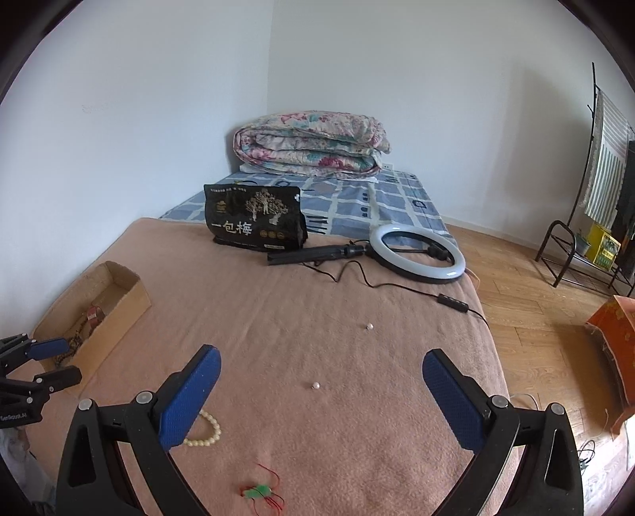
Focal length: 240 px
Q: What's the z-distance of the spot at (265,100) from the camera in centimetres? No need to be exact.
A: 127
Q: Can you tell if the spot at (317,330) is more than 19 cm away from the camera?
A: yep
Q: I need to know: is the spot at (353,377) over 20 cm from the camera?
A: yep
